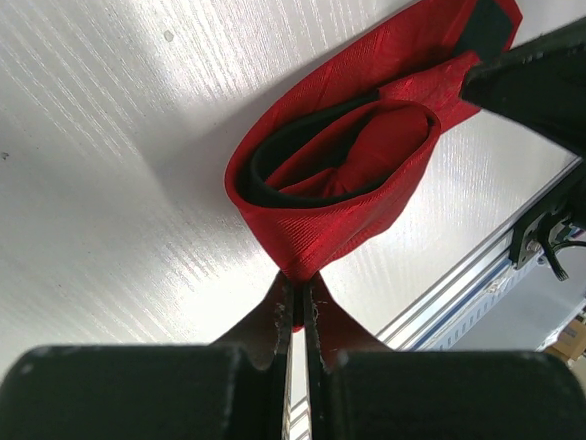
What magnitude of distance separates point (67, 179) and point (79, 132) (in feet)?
0.049

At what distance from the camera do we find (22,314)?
0.420 ft

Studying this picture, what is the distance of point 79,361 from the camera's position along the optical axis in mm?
34

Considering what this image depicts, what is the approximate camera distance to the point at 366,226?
0.129 metres

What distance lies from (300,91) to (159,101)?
5.0 centimetres

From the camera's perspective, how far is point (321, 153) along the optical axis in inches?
5.62

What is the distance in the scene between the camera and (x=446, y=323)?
364 mm

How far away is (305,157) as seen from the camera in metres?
0.140

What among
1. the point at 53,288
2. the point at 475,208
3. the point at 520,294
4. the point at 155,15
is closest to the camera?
the point at 155,15

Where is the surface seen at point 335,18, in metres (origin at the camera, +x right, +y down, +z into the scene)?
(0.015, -0.073, 0.142)

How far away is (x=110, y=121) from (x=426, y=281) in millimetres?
252

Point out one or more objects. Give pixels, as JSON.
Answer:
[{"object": "tie", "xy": [330, 175]}]

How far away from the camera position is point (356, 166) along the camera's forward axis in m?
0.137

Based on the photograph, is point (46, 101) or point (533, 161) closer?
point (46, 101)

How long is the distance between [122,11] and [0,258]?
80mm

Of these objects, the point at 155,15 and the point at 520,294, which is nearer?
the point at 155,15

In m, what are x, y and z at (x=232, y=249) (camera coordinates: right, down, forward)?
(-0.026, 0.013, 0.168)

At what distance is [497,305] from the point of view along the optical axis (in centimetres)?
42.6
